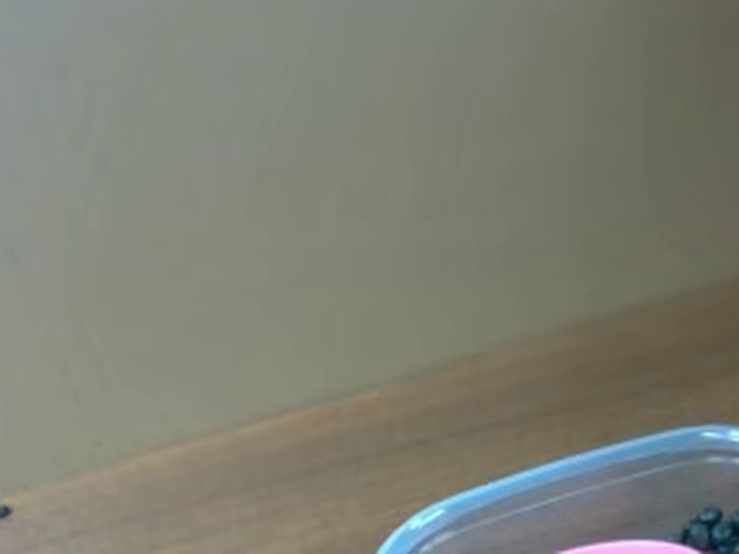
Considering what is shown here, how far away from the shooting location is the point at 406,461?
1.718 ft

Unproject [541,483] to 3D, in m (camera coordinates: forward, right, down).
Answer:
(0.332, 0.066, 0.079)

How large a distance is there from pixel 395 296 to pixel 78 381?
227mm

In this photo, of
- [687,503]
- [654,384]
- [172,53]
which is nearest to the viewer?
[687,503]

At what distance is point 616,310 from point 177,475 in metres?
0.32

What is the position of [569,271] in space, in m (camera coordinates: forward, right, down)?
(0.621, 0.142, -0.004)

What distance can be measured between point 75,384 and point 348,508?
245 mm

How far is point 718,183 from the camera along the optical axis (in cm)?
60.3

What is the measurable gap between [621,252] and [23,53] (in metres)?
0.40

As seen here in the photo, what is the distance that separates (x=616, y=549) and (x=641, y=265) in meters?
0.34

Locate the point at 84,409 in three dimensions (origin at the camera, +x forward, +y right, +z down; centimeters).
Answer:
(64.7, -19.7, 9.4)

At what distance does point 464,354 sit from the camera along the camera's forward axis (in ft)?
2.10

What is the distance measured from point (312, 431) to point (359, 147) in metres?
0.19

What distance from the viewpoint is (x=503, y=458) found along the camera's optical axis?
492 millimetres

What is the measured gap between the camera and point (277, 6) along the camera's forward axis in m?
0.57

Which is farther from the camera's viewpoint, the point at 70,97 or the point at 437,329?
the point at 437,329

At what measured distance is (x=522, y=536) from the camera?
33.4cm

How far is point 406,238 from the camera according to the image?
612 millimetres

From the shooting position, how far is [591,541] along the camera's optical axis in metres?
0.33

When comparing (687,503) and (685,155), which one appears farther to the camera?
(685,155)

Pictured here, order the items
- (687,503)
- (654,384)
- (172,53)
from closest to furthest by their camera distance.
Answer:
(687,503), (654,384), (172,53)

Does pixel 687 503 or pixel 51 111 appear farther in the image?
pixel 51 111

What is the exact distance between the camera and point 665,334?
574mm
